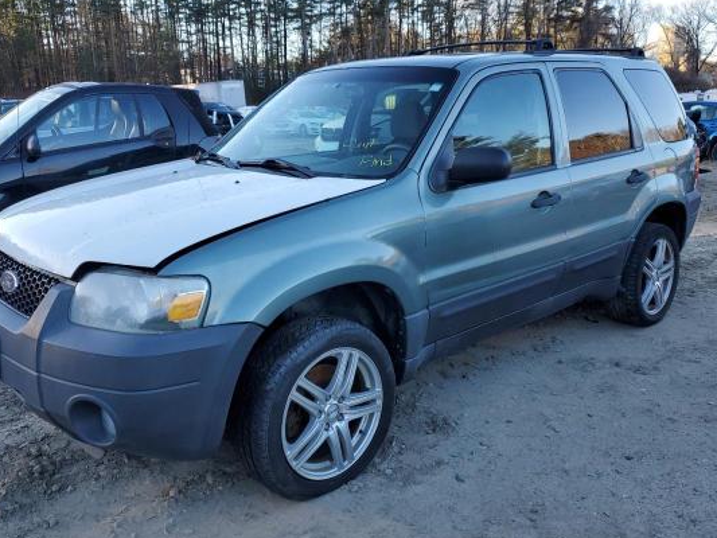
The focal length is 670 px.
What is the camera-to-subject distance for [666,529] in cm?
264

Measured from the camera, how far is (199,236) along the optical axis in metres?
2.43

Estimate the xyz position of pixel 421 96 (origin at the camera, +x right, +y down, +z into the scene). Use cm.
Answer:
(32, -87, 337)

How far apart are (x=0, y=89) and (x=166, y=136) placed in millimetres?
50918

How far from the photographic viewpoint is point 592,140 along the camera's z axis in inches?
160

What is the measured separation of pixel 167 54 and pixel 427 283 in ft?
186

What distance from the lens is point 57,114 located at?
248 inches

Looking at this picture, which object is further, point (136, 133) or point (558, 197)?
point (136, 133)

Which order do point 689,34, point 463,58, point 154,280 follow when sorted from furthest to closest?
point 689,34 → point 463,58 → point 154,280

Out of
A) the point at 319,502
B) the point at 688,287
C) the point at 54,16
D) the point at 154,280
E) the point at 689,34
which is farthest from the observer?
the point at 689,34

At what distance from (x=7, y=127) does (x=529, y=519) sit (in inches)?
234

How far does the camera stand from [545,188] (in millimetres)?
3656

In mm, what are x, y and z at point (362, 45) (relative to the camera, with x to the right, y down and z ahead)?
(355, -19916, 59390)

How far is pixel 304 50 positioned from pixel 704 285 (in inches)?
2232

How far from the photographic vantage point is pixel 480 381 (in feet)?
13.1

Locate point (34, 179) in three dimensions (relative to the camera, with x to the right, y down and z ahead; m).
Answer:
(-3.00, -0.83, 6.15)

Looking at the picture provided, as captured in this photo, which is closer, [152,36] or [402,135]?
[402,135]

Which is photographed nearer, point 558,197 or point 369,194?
point 369,194

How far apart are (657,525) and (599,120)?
8.07ft

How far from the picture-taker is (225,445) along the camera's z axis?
3.20 metres

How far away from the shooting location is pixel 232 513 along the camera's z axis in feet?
8.95

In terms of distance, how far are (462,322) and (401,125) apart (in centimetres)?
102

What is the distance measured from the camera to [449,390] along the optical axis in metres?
3.87
